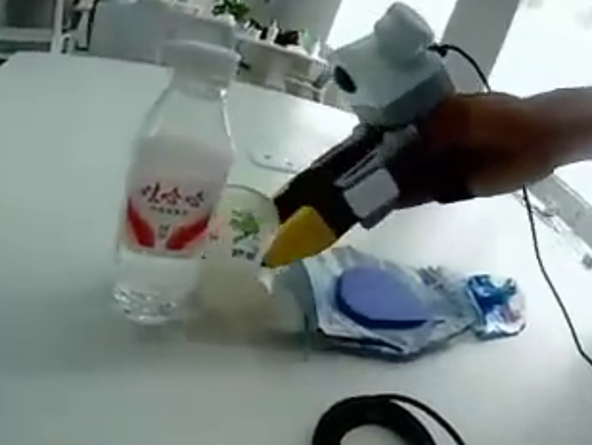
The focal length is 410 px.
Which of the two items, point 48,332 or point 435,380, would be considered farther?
point 435,380

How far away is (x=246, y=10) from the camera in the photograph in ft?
11.311

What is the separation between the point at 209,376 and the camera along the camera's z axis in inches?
9.07

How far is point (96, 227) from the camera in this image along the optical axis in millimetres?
312

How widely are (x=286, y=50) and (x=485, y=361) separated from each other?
351.5cm

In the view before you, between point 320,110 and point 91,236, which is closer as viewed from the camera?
point 91,236

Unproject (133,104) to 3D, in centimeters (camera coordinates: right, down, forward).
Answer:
(-26.5, -20.8, 62.6)

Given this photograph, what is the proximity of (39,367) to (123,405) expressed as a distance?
0.055 metres

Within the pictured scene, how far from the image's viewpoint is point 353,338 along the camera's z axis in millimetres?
302

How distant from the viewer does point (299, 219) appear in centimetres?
27.7

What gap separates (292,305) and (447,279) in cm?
21.0

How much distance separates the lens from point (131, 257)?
21.9 cm

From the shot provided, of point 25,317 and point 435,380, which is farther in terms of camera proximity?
point 435,380

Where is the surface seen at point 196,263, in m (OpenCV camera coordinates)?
(-0.061, 0.025, 0.242)

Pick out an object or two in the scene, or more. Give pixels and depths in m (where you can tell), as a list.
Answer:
- blue packet (380, 300): 0.360 m
- paper cup (236, 238): 0.281 m
- coiled black cable (386, 440)
- clear water bottle (173, 204)

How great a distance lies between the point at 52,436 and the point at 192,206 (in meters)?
0.142

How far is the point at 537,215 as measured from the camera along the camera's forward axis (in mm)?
1391

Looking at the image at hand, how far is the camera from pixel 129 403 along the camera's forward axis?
19.1 centimetres
